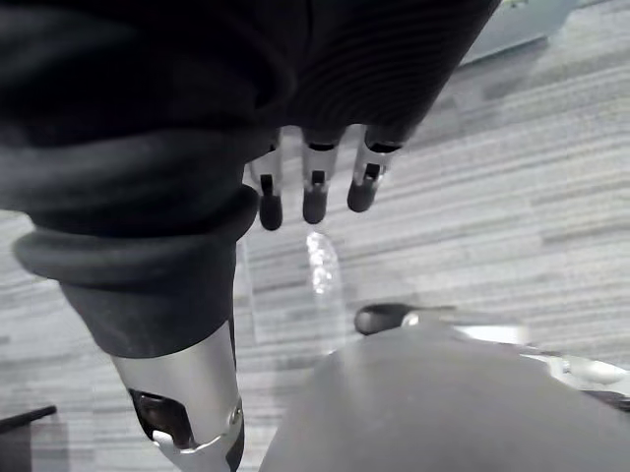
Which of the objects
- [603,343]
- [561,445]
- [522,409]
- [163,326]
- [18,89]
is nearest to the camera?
[18,89]

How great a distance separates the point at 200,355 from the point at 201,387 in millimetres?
10

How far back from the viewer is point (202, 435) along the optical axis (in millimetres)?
81

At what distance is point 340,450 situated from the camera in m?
0.124

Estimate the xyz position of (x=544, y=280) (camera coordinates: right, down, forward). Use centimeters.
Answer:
(38.6, 6.0, 48.7)

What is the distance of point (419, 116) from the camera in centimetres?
8.8

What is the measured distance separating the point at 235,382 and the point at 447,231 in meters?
0.523

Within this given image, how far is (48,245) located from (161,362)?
3.2 cm

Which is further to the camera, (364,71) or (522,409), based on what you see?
(522,409)

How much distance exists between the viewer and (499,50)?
53.8 centimetres

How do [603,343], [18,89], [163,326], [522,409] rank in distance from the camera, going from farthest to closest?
[603,343]
[522,409]
[163,326]
[18,89]

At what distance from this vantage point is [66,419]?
0.804 meters

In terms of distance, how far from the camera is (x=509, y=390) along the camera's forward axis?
14.4 cm

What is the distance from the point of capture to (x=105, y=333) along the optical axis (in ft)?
0.207

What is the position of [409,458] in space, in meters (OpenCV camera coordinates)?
(0.040, 0.084, 0.116)

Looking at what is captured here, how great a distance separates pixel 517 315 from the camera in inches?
19.38

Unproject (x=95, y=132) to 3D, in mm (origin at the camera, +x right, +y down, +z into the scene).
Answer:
(-29, -15, 41)

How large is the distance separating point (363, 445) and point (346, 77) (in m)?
0.136

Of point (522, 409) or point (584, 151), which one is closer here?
point (522, 409)

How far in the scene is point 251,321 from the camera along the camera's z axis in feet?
2.087

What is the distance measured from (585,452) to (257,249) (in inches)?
23.04

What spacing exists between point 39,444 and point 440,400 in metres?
1.192
